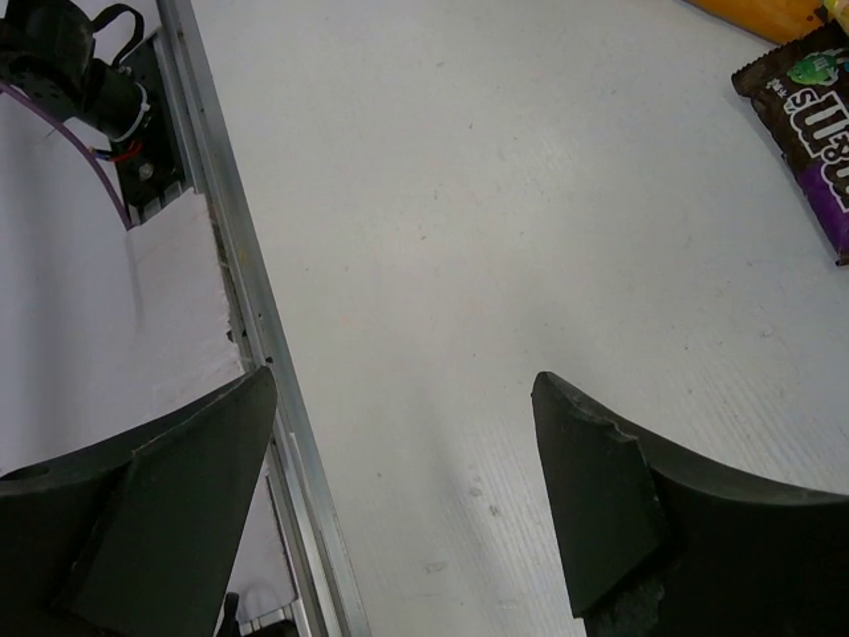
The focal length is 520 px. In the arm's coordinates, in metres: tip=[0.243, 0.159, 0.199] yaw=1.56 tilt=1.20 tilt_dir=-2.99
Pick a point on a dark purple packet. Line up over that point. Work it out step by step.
Dark purple packet: pixel (797, 85)
Where the gripper would land: (534, 433)
Error right in the picture: about 0.158 m
Error up in the picture: about 0.177 m
Picture right, in the arm's axes = (cos(yaw), sin(yaw)) = (cos(1.56), sin(1.56)) = (0.011, 1.000)
Picture up, in the arm's axes = (-sin(yaw), cos(yaw)) = (-1.000, 0.011)
Move = error right * picture right + error up * picture up = 0.158 * (0.011, 1.000) + 0.177 * (-1.000, 0.011) = (-0.175, 0.160) m
Target = tip + move = (0.243, 0.159) + (-0.175, 0.160) = (0.068, 0.319) m
Length of the move = sqrt((-0.175)^2 + 0.160^2) = 0.237 m
Lined up already (within 0.02 m)? 0.237 >= 0.02, so no
